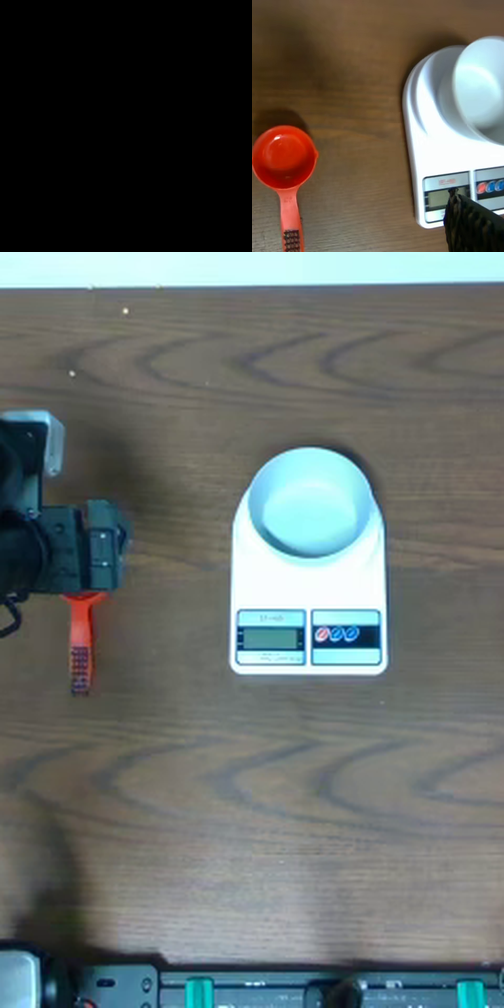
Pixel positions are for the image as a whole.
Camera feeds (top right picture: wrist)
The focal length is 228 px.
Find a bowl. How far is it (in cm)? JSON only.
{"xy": [499, 91], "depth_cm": 28.5}
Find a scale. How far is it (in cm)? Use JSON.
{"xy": [428, 211], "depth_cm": 26.6}
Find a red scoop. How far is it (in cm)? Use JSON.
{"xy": [284, 157], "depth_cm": 24.7}
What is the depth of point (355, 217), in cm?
26.4
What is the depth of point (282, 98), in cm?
26.8
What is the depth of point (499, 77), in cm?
27.9
